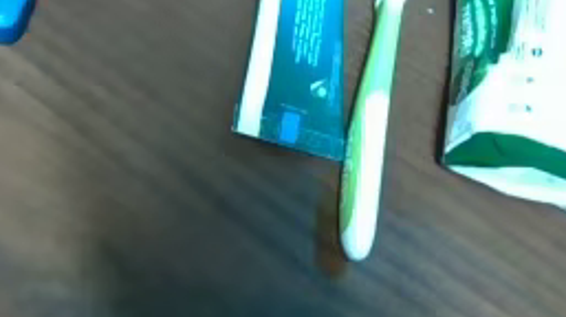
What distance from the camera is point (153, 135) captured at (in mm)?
193

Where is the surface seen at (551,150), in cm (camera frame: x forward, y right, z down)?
(20.0, 6.8, -0.2)

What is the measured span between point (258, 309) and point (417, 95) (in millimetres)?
87

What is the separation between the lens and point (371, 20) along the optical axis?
235 mm

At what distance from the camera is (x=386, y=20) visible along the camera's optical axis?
0.749 feet

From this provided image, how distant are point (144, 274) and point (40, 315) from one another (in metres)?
0.03

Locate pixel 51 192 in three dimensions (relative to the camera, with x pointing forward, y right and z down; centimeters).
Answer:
(17.7, -5.9, 0.9)

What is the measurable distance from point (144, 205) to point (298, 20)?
0.232ft

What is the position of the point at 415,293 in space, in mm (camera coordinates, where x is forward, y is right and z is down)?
(201, 35, 37)

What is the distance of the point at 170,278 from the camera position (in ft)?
0.59

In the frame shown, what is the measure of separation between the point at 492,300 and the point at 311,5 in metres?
0.10

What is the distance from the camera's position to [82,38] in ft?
0.65

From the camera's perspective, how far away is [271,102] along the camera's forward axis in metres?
0.20

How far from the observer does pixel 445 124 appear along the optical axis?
0.750ft

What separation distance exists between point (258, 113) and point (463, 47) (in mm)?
71

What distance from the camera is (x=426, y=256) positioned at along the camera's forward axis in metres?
0.21

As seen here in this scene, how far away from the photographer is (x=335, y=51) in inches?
8.45

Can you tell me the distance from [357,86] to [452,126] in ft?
0.10
